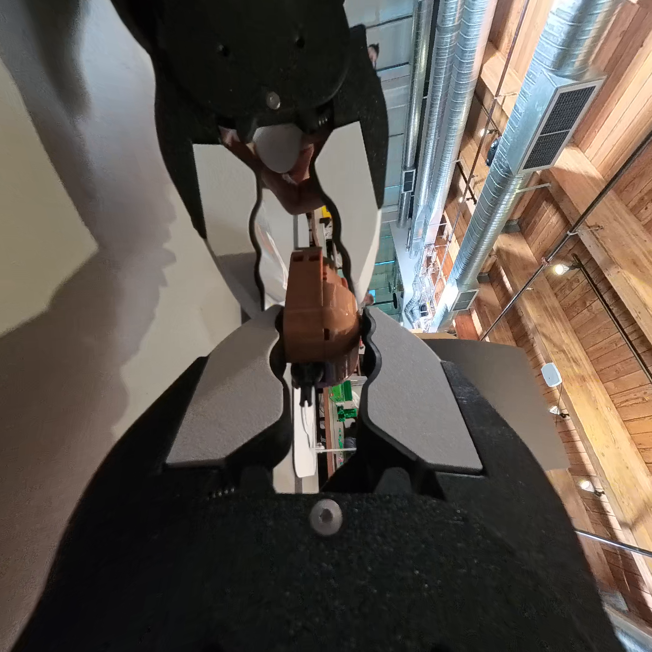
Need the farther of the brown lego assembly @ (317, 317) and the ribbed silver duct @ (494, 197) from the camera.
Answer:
Farther: the ribbed silver duct
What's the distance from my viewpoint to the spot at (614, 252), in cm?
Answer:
It's roughly 230.3 cm from the lens.
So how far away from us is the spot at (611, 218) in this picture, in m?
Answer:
The spot at (611, 218) sits about 2.450 m away.
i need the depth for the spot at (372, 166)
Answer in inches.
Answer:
It's about 5.3 in away.
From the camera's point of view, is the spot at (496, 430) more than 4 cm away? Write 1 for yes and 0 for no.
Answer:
1
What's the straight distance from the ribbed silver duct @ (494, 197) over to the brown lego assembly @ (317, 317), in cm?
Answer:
373.8 cm or so.
